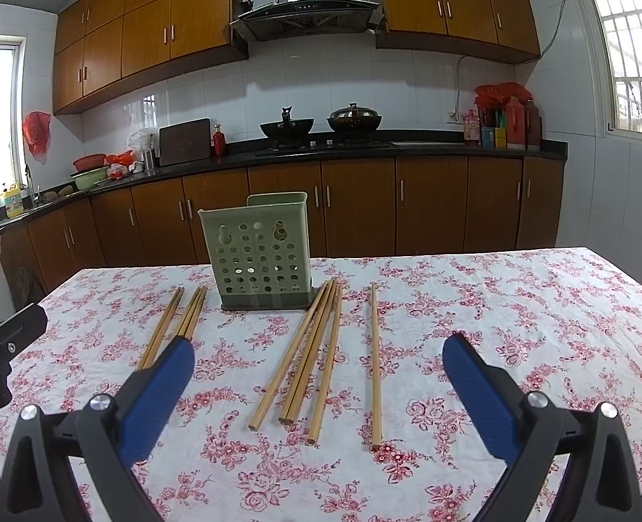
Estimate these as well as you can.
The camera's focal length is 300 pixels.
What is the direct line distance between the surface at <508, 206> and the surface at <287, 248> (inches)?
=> 63.3 in.
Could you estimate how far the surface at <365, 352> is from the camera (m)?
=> 0.303 m.
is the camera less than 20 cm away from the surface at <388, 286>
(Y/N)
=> N.
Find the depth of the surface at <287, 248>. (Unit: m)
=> 0.358 m.
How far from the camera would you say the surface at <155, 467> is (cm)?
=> 17.0 cm.
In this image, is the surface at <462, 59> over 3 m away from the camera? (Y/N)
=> N.
